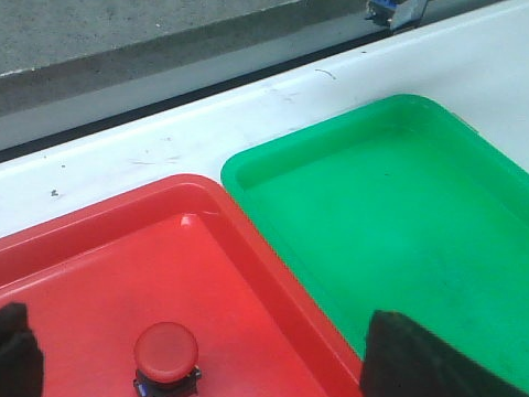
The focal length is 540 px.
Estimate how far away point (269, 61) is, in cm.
61.7
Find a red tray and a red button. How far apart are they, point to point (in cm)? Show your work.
Red tray: pixel (168, 250), depth: about 46.0 cm
Red button: pixel (168, 347), depth: about 32.1 cm
Gap across the image: about 5.1 cm
Depth gap = 46.0 - 32.1 = 13.9 cm
Distance = sqrt(gap across the image^2 + depth gap^2) = sqrt(5.1^2 + 13.9^2) = 14.8 cm
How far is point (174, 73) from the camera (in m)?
0.554
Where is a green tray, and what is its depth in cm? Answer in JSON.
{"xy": [390, 207], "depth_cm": 50.1}
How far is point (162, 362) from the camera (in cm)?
31.5
